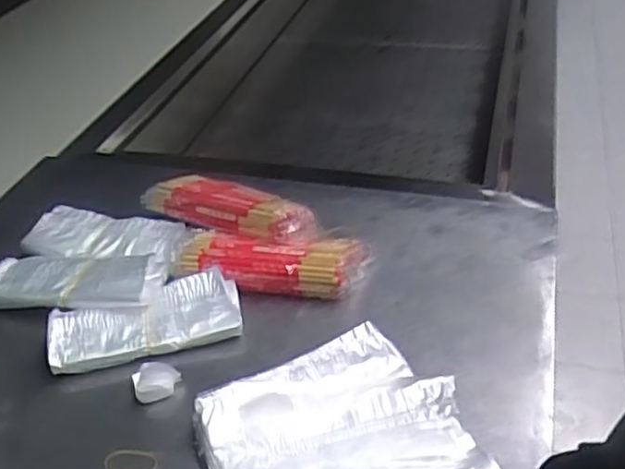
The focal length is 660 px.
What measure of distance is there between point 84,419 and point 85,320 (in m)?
0.113

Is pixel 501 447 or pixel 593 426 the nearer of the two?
pixel 501 447

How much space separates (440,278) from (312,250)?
159mm

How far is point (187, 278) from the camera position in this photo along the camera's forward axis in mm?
759

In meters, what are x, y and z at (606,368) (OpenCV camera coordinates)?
(0.810, 0.373, 1.861)

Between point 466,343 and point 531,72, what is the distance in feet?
2.915

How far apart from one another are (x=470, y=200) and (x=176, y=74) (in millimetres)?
758

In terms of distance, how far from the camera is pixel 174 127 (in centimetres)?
136.6

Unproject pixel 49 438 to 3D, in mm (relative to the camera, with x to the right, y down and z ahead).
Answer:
(-259, 201, 624)

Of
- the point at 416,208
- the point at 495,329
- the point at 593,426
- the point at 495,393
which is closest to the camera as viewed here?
the point at 495,393

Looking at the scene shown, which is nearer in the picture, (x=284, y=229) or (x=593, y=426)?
(x=284, y=229)

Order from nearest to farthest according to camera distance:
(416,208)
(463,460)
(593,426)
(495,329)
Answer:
1. (463,460)
2. (495,329)
3. (416,208)
4. (593,426)

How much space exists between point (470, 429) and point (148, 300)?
1.203 ft

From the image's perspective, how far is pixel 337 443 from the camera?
58.2 cm

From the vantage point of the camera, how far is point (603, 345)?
1.905 m

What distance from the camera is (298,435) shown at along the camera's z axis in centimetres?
59.0

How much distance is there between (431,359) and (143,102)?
0.865 metres

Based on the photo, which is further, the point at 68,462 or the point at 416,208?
the point at 416,208

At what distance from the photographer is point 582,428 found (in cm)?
173.8

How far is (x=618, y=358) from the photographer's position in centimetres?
188.6

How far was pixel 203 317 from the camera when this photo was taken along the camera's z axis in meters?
0.718

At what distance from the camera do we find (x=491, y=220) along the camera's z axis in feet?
2.905

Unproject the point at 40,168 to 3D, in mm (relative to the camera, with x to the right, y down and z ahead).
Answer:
(-439, -107, 1038)
